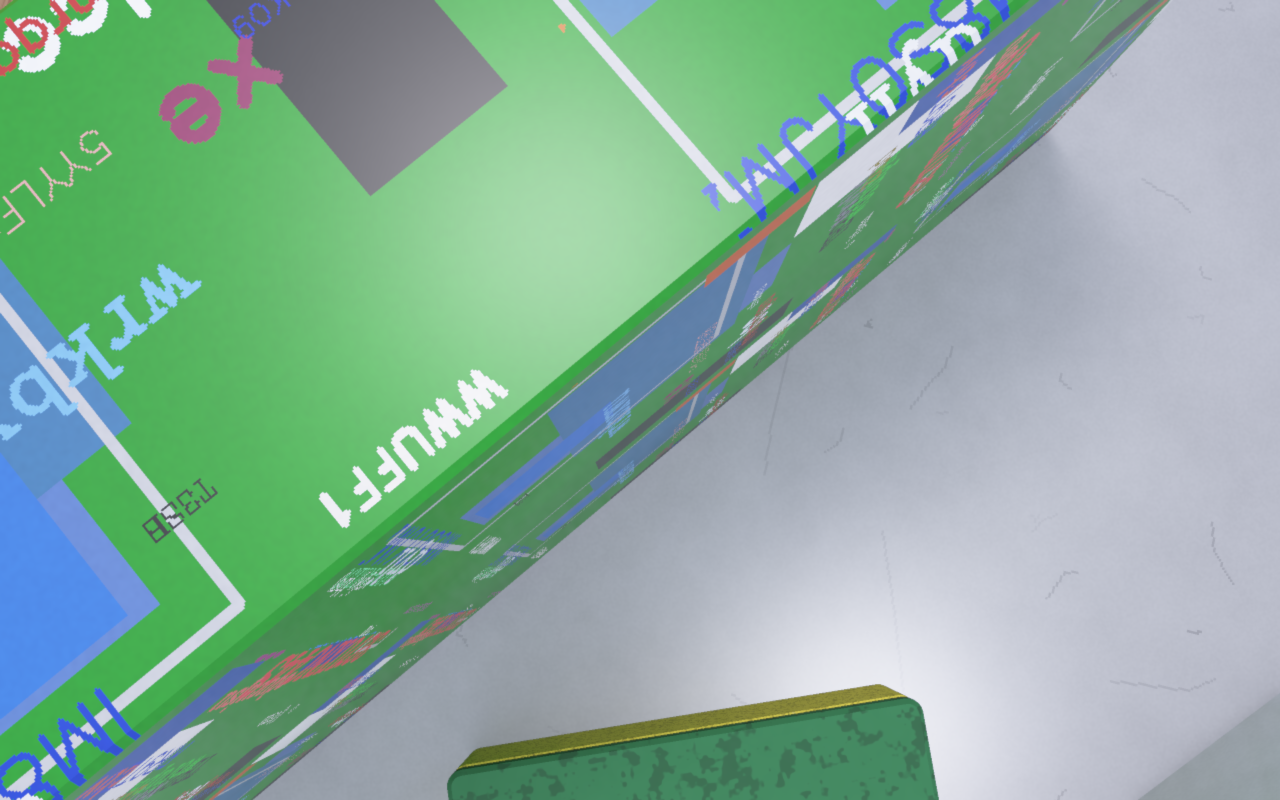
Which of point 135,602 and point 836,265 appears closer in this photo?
point 135,602

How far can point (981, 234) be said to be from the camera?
314mm

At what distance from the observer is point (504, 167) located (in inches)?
4.59

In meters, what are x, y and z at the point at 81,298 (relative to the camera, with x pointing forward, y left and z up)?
(0.115, 0.048, 0.009)

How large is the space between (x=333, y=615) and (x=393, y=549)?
1.4 cm

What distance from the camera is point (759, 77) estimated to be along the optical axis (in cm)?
11.7

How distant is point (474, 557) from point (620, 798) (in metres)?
0.095

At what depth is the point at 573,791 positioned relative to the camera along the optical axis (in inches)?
10.39

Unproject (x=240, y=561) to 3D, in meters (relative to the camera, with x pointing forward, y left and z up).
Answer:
(0.112, 0.033, -0.013)

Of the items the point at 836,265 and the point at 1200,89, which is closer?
the point at 836,265

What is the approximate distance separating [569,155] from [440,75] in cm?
1.3

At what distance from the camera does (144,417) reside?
0.114 meters

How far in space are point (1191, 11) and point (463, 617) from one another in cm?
22.0

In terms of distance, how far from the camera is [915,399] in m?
0.310

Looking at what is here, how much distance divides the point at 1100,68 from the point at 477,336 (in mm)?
186

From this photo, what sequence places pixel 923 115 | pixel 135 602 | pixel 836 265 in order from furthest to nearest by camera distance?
pixel 836 265, pixel 923 115, pixel 135 602

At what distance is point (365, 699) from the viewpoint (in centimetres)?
28.3

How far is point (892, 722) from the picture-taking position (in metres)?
0.265

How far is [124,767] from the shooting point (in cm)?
12.0

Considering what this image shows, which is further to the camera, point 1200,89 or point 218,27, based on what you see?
point 1200,89

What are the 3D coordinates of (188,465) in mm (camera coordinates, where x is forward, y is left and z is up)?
(113, 38, -5)

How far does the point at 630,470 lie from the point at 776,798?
2.75 inches

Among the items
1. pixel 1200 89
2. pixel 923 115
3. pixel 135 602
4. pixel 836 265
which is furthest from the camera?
pixel 1200 89
